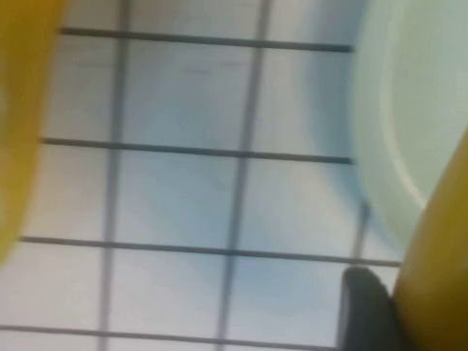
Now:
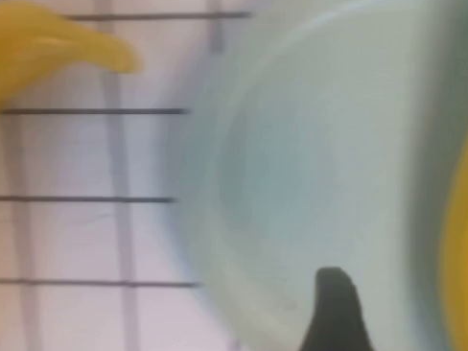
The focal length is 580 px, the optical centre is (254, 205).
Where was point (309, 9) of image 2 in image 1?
out of view
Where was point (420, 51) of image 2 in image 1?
out of view
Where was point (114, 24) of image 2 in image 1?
out of view
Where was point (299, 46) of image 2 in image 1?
out of view
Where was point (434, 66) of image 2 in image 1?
out of view
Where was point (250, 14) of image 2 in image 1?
out of view
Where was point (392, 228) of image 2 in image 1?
out of view
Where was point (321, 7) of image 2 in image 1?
out of view
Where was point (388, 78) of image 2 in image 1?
out of view
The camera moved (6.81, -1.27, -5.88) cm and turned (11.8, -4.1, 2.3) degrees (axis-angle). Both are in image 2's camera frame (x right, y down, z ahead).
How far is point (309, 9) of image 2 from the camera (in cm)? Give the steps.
Match in image 1: out of view, so can't triangulate
Depth by eye ≈ 24.4 cm
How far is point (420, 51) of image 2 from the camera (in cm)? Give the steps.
Match in image 1: out of view, so can't triangulate
Depth by eye ≈ 24.6 cm
